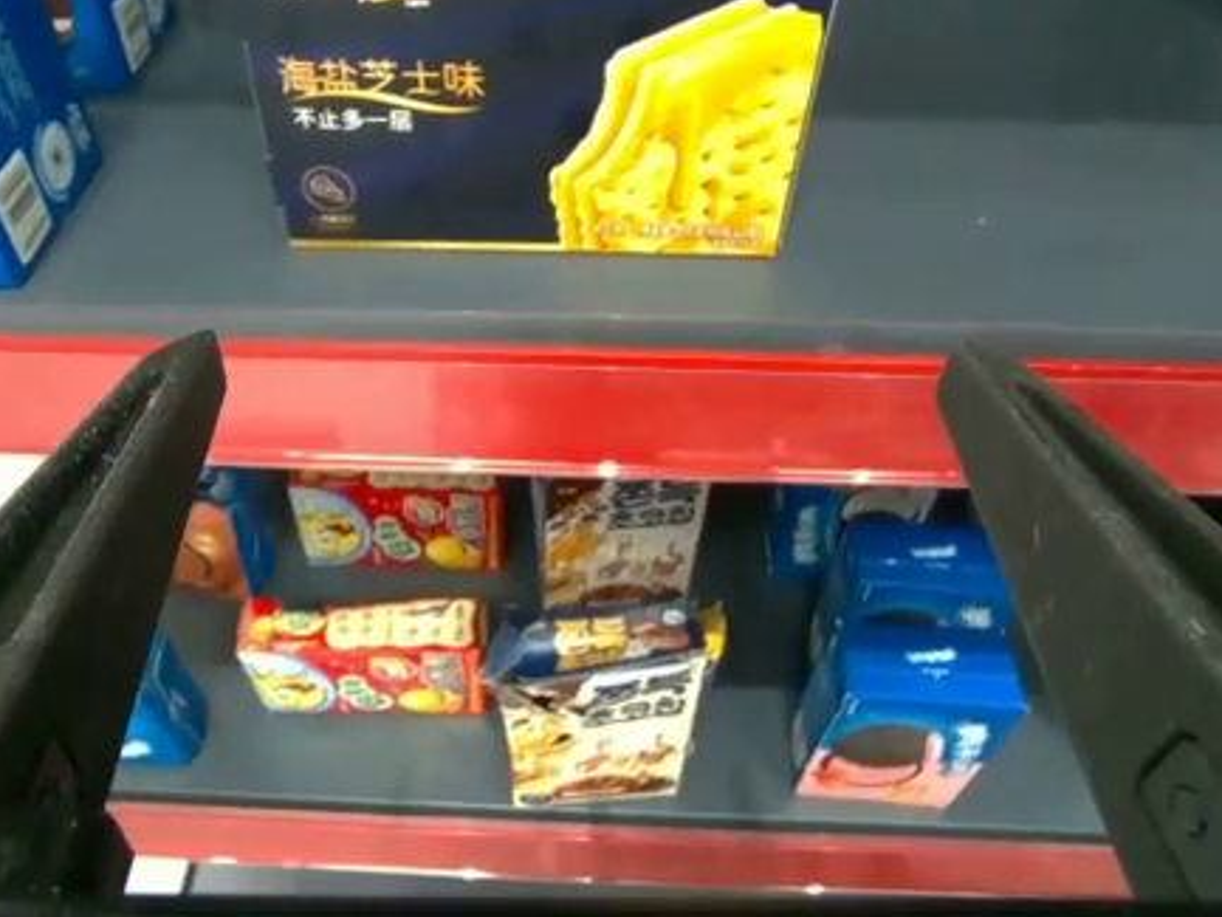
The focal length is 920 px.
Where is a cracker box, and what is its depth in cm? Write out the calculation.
Position in the image: (537, 69)
Opposite edges: (252, 79), (817, 79)
Apparent span = 817 - 252 = 565 px
Physical span ≈ 16.0 cm
Depth = focal length * physical span / apparent span = 920 * 16.0 / 565 = 26.1 cm
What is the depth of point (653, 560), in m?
0.61
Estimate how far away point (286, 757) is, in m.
0.59
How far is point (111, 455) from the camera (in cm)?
10.1
